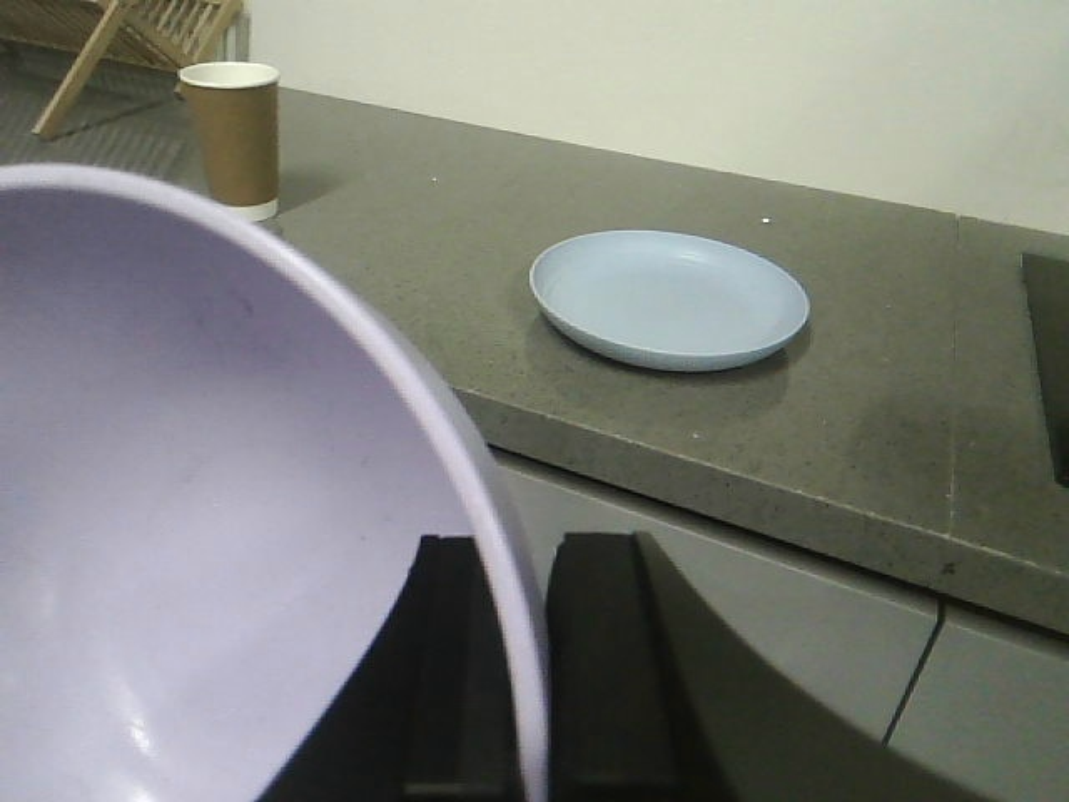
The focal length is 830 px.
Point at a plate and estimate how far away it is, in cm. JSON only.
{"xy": [652, 299], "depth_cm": 70.0}
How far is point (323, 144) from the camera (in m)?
1.031
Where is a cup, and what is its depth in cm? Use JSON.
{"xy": [231, 96], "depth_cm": 73.3}
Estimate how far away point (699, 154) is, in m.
1.046
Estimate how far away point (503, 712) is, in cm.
8.0
